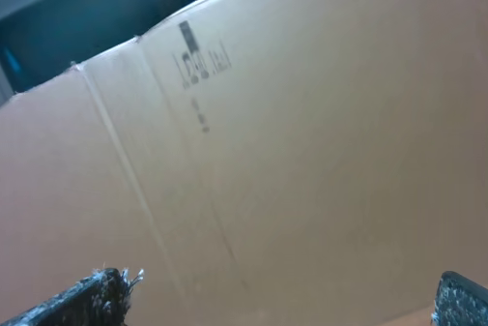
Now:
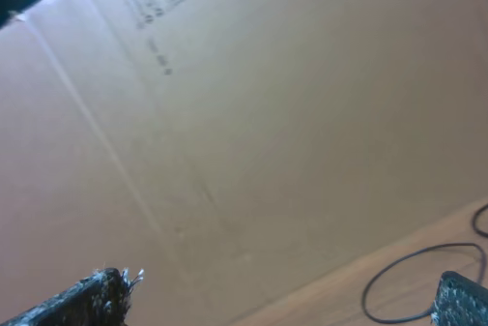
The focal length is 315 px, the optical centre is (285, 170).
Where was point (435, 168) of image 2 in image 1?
[452, 247]
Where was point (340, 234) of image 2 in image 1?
[354, 302]
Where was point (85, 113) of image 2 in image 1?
[122, 159]
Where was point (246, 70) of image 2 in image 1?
[280, 136]
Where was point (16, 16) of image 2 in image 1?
[74, 66]
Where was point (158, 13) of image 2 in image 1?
[204, 75]
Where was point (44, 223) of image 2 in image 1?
[66, 259]
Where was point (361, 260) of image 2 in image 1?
out of view
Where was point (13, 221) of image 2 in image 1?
[36, 253]
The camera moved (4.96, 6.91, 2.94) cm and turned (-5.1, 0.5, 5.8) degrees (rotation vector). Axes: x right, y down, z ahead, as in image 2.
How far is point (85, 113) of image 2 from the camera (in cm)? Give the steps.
Match in image 1: (122, 159)
Lens distortion: small
With the camera's turn undone = (122, 159) rotated by (5.1, -0.5, -5.8) degrees = (116, 148)
Disparity in y = 148 − 113 = 35 px
Pixels from centre = 148 − 170 = -22 px
Depth = (focal length × move down − pixels from centre × move ahead) / disparity = (315 × 6.91 − (-22) × 2.94) / 35 = (2176.65 − (-64.68)) / 35 = 2241.33 / 35 = 64.0 cm
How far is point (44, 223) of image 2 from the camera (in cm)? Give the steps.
Match in image 1: (66, 259)
Lens distortion: small
With the camera's turn undone = (66, 259) rotated by (5.1, -0.5, -5.8) degrees = (76, 251)
Disparity in x = 76 − 44 = 32 px
Pixels from centre = 76 − 285 = -209 px
Depth = (focal length × move right − pixels from centre × move ahead) / disparity = (315 × 4.96 − (-209) × 2.94) / 32 = (1562.4 − (-614.46)) / 32 = 2176.86 / 32 = 68.0 cm
